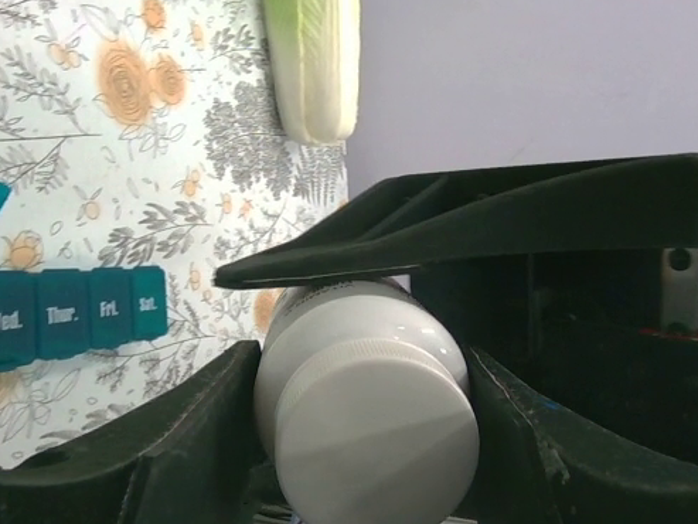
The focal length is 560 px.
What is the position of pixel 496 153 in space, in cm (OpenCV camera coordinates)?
(17.5, -12.8, 65.9)

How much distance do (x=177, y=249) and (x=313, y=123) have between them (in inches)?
7.01

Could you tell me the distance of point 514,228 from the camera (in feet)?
0.455

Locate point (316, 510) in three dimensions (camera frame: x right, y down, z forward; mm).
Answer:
(-6, 47, 102)

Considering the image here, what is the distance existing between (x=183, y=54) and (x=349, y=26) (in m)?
0.155

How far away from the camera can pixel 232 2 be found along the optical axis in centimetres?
43.1

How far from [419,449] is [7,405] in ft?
0.734

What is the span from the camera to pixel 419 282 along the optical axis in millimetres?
195

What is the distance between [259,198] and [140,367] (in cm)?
18.9

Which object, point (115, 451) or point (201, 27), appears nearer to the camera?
point (115, 451)

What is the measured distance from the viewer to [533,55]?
627 mm

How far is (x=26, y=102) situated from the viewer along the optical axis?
0.261m

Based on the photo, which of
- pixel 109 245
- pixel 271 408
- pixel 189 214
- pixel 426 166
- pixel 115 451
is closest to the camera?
pixel 115 451

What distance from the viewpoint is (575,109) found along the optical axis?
2.047 feet

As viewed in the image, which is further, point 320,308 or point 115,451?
point 320,308

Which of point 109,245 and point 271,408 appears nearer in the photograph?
point 271,408

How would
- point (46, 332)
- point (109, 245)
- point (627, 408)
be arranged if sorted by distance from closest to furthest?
point (627, 408) < point (46, 332) < point (109, 245)

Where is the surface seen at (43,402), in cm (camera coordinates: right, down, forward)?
(-14.7, 6.8, 26.7)

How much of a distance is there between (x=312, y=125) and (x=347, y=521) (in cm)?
41.4

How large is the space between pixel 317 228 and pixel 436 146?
1.747 feet

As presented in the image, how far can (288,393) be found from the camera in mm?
102

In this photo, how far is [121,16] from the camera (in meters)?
0.319

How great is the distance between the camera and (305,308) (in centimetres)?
12.4
